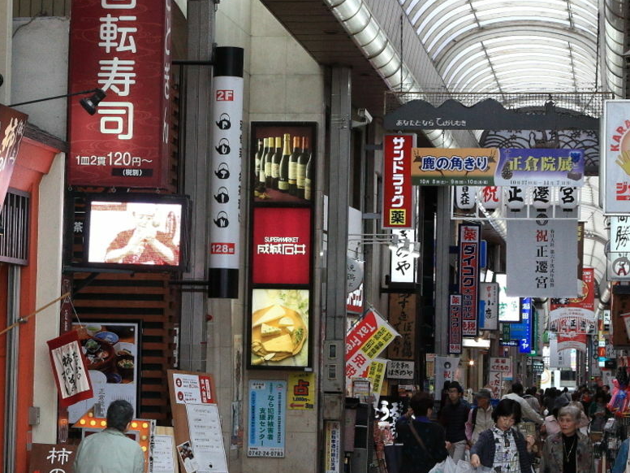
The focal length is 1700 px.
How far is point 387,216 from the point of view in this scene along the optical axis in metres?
25.0

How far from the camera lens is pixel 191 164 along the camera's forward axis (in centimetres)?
1649

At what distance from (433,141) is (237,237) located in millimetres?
16588

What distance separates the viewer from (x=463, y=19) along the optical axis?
3277 centimetres

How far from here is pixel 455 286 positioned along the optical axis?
40773 mm

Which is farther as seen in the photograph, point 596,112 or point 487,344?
point 487,344

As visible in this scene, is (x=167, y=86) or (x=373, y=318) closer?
(x=167, y=86)

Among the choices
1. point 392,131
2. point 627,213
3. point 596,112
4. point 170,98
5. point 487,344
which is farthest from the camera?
point 487,344

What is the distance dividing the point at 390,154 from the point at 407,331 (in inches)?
246

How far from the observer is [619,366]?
42.2 meters

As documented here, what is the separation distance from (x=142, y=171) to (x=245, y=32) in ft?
34.8

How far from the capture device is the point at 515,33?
35.0m

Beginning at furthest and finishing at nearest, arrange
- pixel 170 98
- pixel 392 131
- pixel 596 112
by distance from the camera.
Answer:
pixel 596 112, pixel 392 131, pixel 170 98

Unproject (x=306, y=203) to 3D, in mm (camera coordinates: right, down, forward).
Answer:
(-119, -447, 23163)

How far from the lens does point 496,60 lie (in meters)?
38.7

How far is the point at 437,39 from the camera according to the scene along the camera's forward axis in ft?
106

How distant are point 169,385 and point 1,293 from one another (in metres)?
1.80

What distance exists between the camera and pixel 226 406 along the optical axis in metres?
20.0

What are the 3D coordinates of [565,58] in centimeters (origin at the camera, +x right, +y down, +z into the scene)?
(546, -388, 3771)

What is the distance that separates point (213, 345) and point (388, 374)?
916cm

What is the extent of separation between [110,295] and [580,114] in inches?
227

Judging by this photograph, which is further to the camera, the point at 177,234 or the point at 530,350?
the point at 530,350

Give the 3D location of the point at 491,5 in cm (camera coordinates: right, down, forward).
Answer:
(329, -432, 3212)
